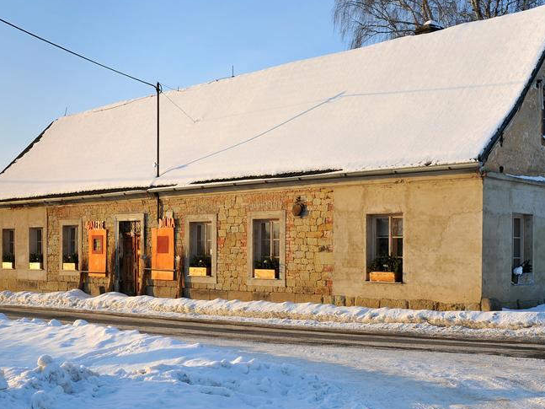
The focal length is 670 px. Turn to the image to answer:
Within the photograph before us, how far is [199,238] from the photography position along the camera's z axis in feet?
71.7

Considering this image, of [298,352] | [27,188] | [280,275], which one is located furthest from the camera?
[27,188]

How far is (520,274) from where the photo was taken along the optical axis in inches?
655

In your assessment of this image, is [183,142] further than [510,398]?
Yes

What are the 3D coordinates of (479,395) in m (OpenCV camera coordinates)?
(2.38, 2.20, 7.67)

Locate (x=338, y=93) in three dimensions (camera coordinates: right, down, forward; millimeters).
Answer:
(2112, -3580, 21657)

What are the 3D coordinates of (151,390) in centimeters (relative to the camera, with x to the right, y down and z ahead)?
(-123, 188, 668)

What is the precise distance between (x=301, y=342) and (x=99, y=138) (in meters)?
19.6

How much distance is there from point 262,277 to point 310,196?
2.86m

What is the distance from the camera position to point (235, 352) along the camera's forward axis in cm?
1048

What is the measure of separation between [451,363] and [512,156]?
861 cm

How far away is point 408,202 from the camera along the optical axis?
1688cm

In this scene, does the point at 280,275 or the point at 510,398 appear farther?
the point at 280,275

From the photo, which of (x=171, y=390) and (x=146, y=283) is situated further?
(x=146, y=283)

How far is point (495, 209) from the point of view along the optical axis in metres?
16.1

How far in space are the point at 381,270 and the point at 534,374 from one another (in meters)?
8.30

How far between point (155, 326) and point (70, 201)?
1208 centimetres

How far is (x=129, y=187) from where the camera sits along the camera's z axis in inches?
902

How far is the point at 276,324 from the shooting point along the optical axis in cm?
1574

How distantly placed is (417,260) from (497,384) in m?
8.47

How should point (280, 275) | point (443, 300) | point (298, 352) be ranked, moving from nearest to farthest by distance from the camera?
point (298, 352) < point (443, 300) < point (280, 275)

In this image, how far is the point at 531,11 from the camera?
19740 mm

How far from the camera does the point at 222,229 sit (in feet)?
68.2
